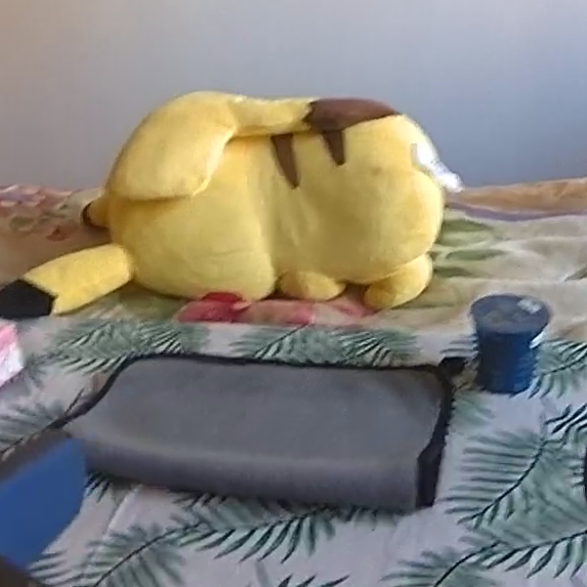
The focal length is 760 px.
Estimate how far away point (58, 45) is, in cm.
186.8
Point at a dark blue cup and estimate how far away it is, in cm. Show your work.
Position in the image: (507, 323)
Edges: (510, 295), (510, 393)
Apparent size = 393 - 295 = 98 px
Physical size ≈ 8.2 cm
Depth = focal length · physical size / apparent size = 760 · 8.2 / 98 = 63.6 cm
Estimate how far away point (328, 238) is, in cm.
81.1
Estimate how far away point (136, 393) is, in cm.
62.4
